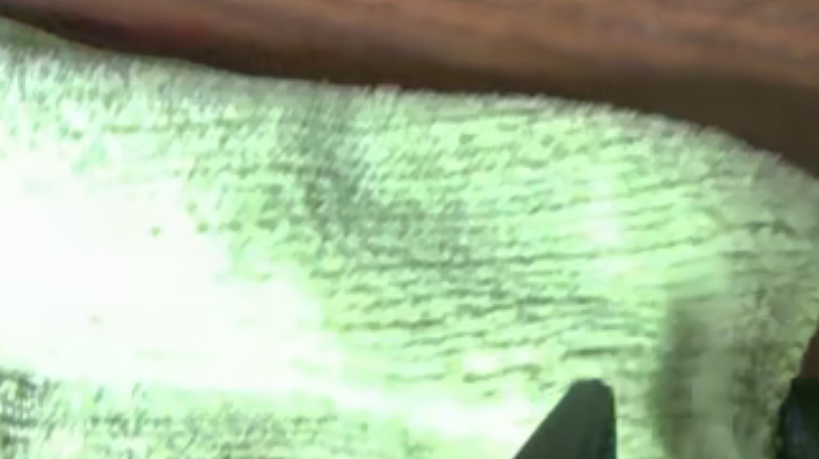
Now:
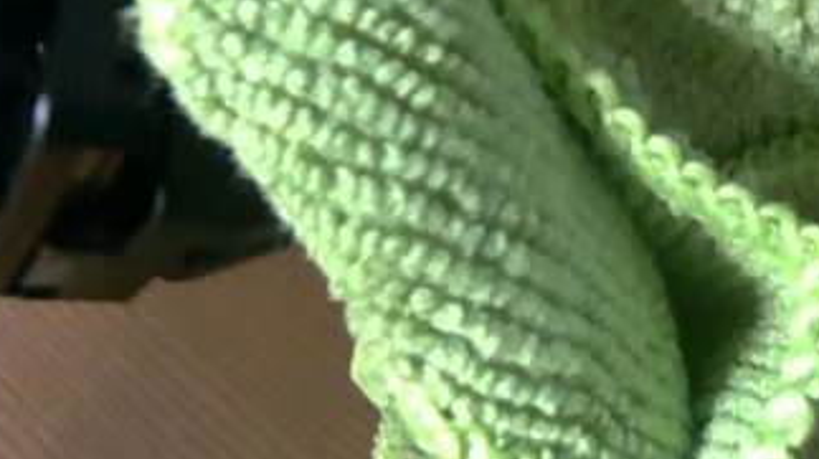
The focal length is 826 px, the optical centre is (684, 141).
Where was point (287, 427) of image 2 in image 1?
out of view
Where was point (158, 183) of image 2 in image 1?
out of view
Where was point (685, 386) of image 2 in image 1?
moved
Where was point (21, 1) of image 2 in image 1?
out of view
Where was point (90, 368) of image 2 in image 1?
out of view
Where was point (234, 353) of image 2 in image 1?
out of view
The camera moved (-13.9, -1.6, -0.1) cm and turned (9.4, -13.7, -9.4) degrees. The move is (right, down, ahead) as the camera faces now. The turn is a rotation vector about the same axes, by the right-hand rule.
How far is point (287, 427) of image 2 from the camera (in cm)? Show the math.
In image 1: out of view, so can't triangulate
Depth by eye ≈ 23.5 cm
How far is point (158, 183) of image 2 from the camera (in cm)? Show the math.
In image 1: out of view, so can't triangulate
Depth by eye ≈ 11.7 cm
